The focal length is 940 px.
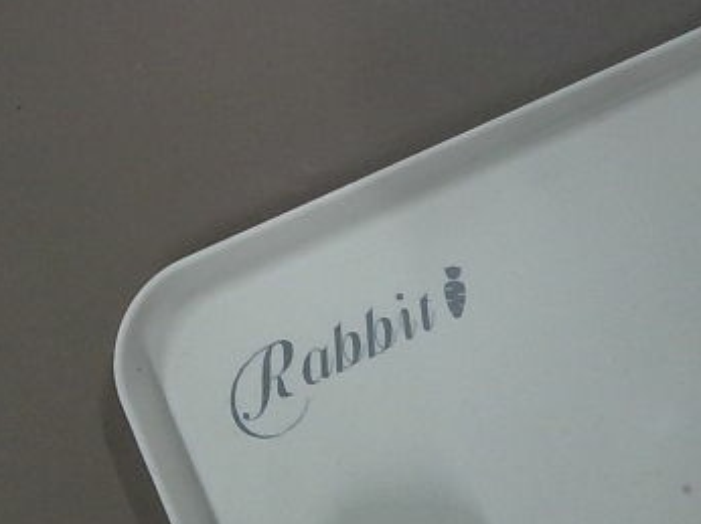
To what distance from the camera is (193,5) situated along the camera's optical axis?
332mm

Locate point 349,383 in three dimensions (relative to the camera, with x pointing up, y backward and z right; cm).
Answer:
(-3.9, -30.7, -0.1)

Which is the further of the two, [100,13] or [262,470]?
[100,13]

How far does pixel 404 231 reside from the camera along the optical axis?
31.9 cm

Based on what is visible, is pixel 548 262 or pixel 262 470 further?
pixel 548 262

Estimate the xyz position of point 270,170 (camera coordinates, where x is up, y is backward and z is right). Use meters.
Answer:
(0.031, -0.321, -0.027)

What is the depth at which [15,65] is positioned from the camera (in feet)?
1.06

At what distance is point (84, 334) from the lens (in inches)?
12.02

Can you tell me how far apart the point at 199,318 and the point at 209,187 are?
4.6 cm

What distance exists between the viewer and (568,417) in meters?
0.31

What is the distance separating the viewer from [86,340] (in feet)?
1.00

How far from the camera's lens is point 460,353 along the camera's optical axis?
31.1 cm

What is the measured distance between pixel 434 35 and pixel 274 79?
0.06 meters

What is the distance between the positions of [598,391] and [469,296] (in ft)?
0.17

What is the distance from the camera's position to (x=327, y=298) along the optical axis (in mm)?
312

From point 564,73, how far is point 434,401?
0.12 meters

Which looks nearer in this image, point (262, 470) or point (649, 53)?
point (262, 470)

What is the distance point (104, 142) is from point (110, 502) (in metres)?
0.12

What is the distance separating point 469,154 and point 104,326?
0.14 m

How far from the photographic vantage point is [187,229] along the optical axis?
315 mm

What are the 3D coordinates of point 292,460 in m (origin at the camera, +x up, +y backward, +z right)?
(-0.063, -0.300, -0.018)
